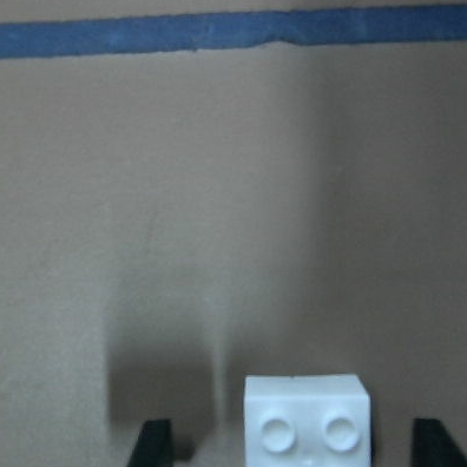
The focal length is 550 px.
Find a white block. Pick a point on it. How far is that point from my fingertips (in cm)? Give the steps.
Where the fingertips would meet: at (296, 437), depth: about 16.0 cm
White block: at (307, 422), depth: about 14.7 cm
Forward = object depth - fingertip depth = 14.7 - 16.0 = -1.3 cm
Right of the fingertips: about 0.2 cm
Down from the fingertips: about -0.9 cm
Total distance = sqrt(forward^2 + right^2 + down^2) = sqrt((-1.3)^2 + 0.2^2 + (-0.9)^2) = 1.6 cm
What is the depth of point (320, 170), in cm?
16.4
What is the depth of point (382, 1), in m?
0.161
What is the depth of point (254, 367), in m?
0.167
